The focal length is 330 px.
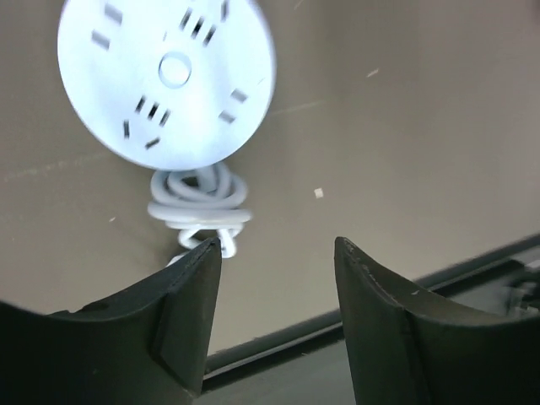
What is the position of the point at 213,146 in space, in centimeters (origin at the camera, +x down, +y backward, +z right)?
(-3.0, -17.5, -3.3)

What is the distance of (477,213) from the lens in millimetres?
301

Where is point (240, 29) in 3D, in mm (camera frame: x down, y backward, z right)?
(-85, -161, -17)

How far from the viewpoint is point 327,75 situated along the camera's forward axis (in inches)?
8.37

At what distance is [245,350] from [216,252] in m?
0.186

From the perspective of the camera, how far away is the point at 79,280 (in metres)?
0.220

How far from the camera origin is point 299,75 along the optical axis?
0.681ft

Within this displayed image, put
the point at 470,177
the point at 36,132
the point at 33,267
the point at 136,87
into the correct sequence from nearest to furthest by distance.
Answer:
the point at 136,87
the point at 36,132
the point at 33,267
the point at 470,177

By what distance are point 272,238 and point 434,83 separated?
164mm

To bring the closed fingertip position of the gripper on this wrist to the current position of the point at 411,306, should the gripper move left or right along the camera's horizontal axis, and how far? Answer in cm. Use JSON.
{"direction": "right", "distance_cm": 3.0}

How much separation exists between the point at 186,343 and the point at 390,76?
210 millimetres

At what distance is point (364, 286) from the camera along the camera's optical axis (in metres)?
0.095

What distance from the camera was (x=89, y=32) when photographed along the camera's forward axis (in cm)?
14.4

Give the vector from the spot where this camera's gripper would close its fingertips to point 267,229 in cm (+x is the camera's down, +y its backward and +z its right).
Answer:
(0.1, -9.6, -0.6)

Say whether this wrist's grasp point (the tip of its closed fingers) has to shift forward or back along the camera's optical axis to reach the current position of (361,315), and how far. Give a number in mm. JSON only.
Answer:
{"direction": "back", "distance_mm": 50}

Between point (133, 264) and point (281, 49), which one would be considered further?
point (133, 264)

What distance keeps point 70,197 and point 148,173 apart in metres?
0.048

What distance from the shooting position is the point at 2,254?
0.200m

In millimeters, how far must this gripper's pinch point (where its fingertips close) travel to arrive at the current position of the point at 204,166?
69

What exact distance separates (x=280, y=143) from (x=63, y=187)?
0.136 m

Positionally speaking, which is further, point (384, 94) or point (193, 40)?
point (384, 94)

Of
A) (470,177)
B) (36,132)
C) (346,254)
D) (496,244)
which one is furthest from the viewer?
(496,244)

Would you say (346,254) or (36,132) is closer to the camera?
(346,254)

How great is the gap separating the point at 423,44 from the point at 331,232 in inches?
5.86

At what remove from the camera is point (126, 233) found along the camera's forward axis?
8.51 inches

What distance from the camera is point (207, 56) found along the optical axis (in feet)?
0.526

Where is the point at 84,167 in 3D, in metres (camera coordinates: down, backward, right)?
(-0.021, -0.193, -0.112)
